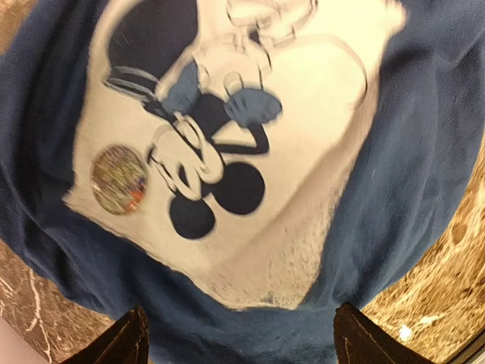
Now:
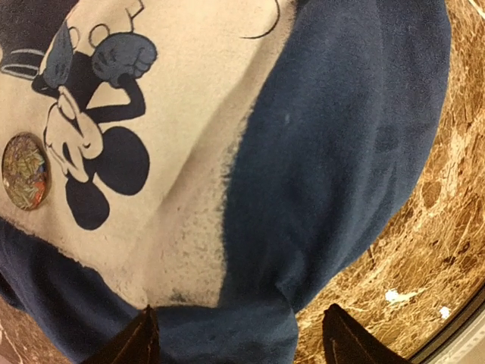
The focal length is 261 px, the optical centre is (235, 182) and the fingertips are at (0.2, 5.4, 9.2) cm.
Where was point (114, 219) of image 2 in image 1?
[219, 233]
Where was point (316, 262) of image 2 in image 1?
[369, 281]
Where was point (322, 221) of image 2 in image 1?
[379, 247]
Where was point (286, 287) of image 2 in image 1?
[340, 299]
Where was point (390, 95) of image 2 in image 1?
[437, 154]
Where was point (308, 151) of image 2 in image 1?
[379, 196]
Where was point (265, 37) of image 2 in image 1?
[360, 110]
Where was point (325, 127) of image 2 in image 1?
[392, 180]
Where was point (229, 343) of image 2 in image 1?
[289, 343]
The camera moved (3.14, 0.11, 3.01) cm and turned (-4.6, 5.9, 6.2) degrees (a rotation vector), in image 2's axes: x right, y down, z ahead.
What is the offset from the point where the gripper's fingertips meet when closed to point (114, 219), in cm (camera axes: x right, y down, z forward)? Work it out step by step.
Match in image 1: (219, 233)
Lens distortion: too large to triangulate
Estimated depth ~ 10.7 cm
Right of the camera ~ -5.4 cm
Down from the camera ~ 1.6 cm
Offset = (right, down, depth) - fingertips = (-5.4, 1.6, 10.7) - (0.2, 5.4, 9.2) = (-5.6, -3.8, 1.5) cm
Between the fingers? no
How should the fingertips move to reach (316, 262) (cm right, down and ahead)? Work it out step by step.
Match in image 1: (369, 281)
Lens distortion: too large to triangulate
Estimated depth ~ 10.5 cm
Right of the camera ~ 3.5 cm
Down from the camera ~ 3.4 cm
Offset = (right, down, depth) - fingertips = (3.5, 3.4, 10.5) - (0.2, 5.4, 9.2) = (3.3, -2.0, 1.3) cm
Between the fingers? no
